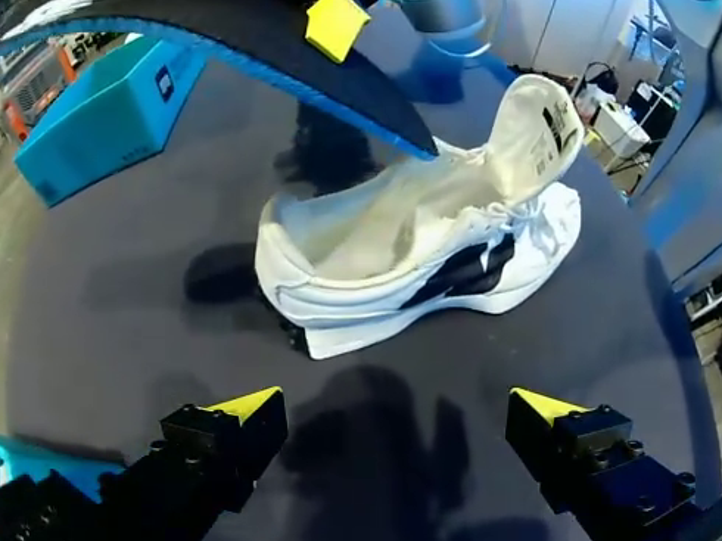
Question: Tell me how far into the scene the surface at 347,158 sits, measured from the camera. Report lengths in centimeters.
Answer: 34.3 centimeters

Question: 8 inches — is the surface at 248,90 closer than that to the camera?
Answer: no

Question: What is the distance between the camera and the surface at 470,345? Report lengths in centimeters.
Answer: 23.6 centimeters

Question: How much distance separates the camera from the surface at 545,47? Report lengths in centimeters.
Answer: 168.5 centimeters

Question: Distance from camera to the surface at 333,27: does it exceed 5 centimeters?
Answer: yes

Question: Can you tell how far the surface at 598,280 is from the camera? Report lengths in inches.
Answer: 10.2 inches

